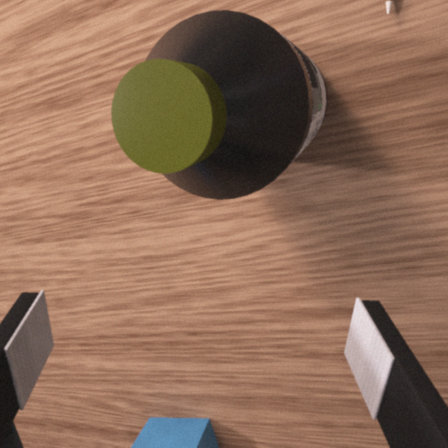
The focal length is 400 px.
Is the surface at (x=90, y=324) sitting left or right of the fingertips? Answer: Left
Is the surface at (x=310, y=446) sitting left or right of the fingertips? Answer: Right
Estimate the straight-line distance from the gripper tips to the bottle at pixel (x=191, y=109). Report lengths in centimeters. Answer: Around 6 cm
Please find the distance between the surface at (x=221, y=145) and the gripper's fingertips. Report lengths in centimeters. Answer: Around 5 cm
